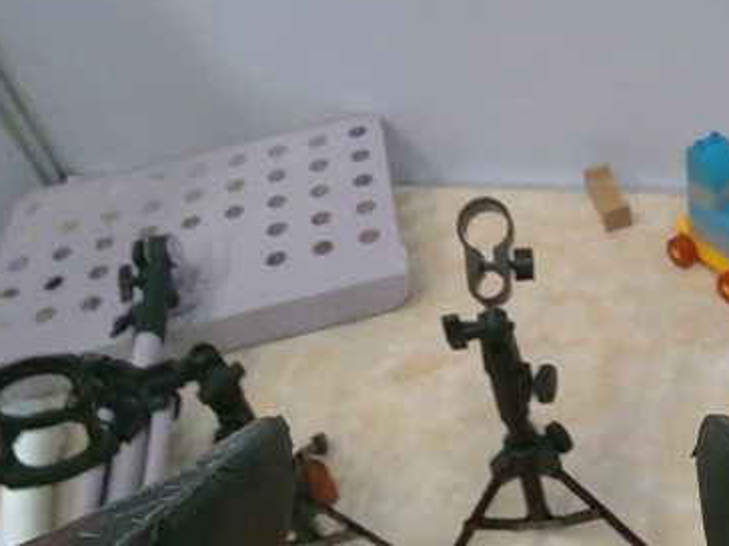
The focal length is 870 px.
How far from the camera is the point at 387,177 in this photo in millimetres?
857

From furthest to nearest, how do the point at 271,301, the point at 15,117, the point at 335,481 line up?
the point at 15,117 → the point at 271,301 → the point at 335,481

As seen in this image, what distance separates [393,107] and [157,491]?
82.9 centimetres

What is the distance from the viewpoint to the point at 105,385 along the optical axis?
459 mm

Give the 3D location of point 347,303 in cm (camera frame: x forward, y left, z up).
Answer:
(77.2, 1.2, -2.7)

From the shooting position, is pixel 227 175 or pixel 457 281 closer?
pixel 457 281

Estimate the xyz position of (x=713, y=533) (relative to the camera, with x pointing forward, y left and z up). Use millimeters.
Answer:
(128, -55, -41)

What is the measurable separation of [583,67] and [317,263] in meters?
0.305

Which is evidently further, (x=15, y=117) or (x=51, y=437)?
(x=15, y=117)

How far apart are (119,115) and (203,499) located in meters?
1.031

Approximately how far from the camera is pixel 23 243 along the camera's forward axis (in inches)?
36.89

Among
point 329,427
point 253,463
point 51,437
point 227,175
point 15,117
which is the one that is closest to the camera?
point 253,463

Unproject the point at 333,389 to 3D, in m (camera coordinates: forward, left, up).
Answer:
(0.726, 0.023, -0.096)

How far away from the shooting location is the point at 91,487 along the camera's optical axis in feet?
2.052

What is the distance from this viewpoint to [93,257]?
886mm

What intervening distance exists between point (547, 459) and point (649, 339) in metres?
0.212

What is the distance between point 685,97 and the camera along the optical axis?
2.513 feet

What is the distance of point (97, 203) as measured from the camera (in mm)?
956

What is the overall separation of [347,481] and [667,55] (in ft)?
1.514

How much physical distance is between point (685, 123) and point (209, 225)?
0.467m

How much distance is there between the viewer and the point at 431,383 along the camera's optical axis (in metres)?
0.699

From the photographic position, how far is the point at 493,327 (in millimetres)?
441

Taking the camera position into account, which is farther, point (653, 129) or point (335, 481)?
point (653, 129)
